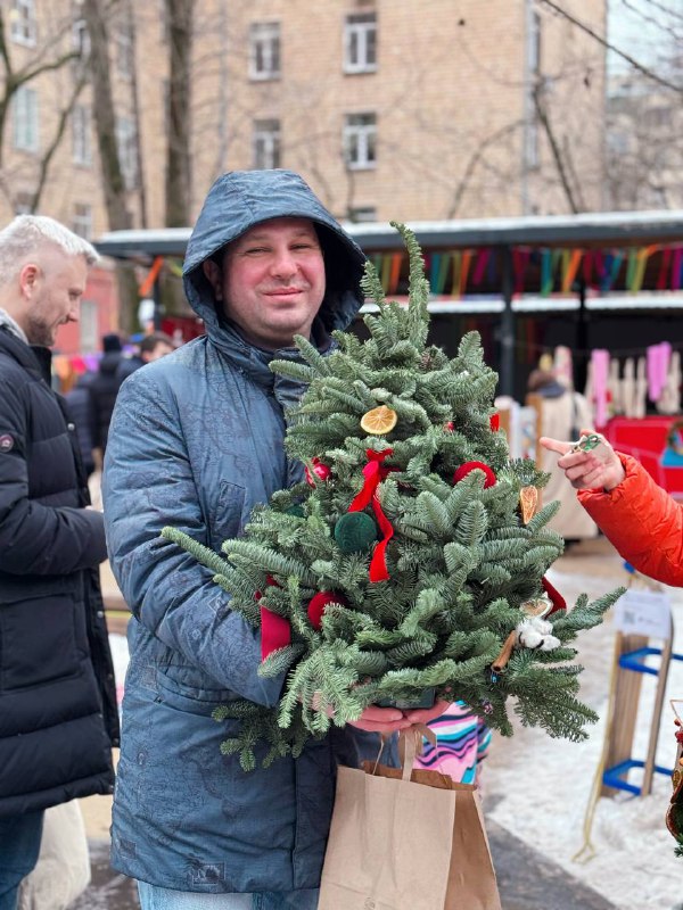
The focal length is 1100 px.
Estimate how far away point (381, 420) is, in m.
1.705
